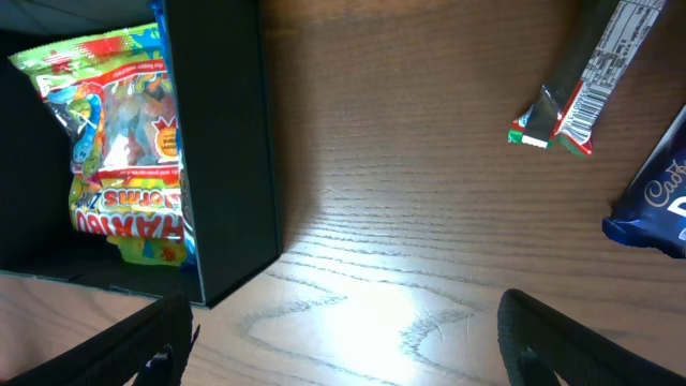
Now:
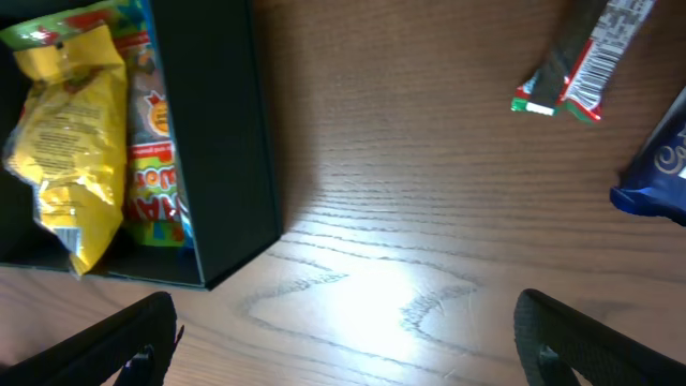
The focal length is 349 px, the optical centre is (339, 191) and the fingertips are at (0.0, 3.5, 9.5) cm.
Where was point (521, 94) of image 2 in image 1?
[517, 127]
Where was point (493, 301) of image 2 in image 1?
[491, 327]
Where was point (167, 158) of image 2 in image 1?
[172, 181]
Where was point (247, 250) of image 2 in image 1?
[247, 268]
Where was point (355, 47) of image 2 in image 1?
[358, 78]
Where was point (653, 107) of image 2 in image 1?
[641, 143]
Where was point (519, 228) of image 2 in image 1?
[516, 255]
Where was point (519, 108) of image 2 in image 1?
[515, 140]
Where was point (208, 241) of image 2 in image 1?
[211, 261]
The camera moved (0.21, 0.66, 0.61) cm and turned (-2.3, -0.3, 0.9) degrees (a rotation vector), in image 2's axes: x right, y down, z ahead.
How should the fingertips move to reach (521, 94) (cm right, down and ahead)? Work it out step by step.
Match in image 1: (517, 127)
Lens distortion: small, but the parallax is too slight for a reliable depth
Estimated depth ≈ 17.3 cm
Right of the camera = (x - centre x) × depth / focal length = (521 - 339) × 17.3 / 349 = 9.0 cm
Down from the camera = (y - centre y) × depth / focal length = (94 - 191) × 17.3 / 349 = -4.8 cm
From the fingertips = (right, down, depth) - fingertips = (9.0, -4.8, 17.3) - (0.0, 3.5, 9.5) = (9.0, -8.3, 7.8) cm
Between the fingers? no
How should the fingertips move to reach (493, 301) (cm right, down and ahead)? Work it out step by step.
Match in image 1: (491, 327)
Lens distortion: small
Corrected for the turn = (491, 327) rotated by (2.3, 0.3, -0.9) degrees = (493, 309)
Disparity in y = 309 - 301 = 8 px, too small to triangulate
Estimated depth ≈ 21.3 cm
Right of the camera = (x - centre x) × depth / focal length = (493 - 339) × 21.3 / 349 = 9.4 cm
Down from the camera = (y - centre y) × depth / focal length = (301 - 191) × 21.3 / 349 = 6.7 cm
From the fingertips = (right, down, depth) - fingertips = (9.4, 6.7, 21.3) - (0.0, 3.5, 9.5) = (9.4, 3.2, 11.8) cm
Between the fingers? no
